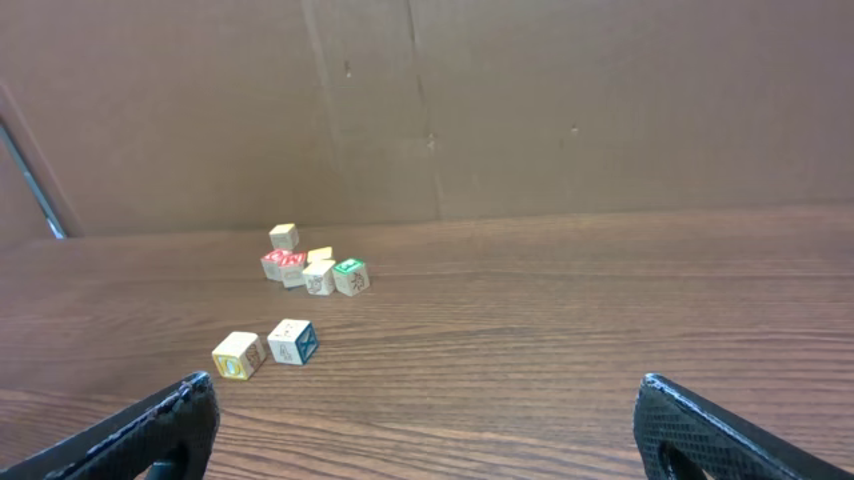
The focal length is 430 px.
1. Assuming the block located at (238, 354) stays put, should the cube located at (351, 271) be carried down or up in the picture to reach it?
down
2. So the gripper opens to 6 cm. Is the cube located at (351, 271) narrow enough for it? Yes or no?
yes
3. Is the 8 cm finger gap too small to fit the block located at (238, 354)? Yes or no?
no
